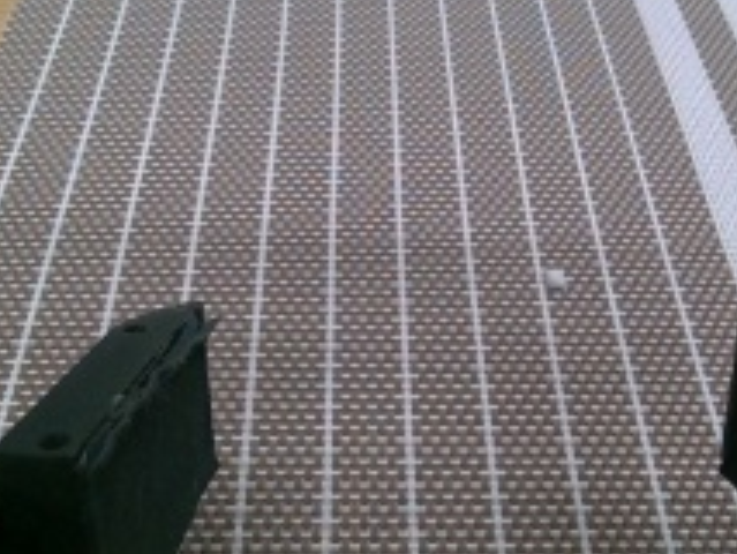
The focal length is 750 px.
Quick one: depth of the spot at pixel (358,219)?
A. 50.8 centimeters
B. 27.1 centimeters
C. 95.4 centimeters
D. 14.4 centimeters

D

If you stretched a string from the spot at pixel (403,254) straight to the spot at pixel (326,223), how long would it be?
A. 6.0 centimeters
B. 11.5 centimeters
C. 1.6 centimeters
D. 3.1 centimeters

C

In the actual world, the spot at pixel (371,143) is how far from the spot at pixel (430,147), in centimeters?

1.2 centimeters

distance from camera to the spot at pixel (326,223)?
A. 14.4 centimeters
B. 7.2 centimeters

A

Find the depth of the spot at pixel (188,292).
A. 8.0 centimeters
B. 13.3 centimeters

B

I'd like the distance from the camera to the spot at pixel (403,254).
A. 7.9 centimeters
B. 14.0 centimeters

B

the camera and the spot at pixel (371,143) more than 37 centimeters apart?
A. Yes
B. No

B

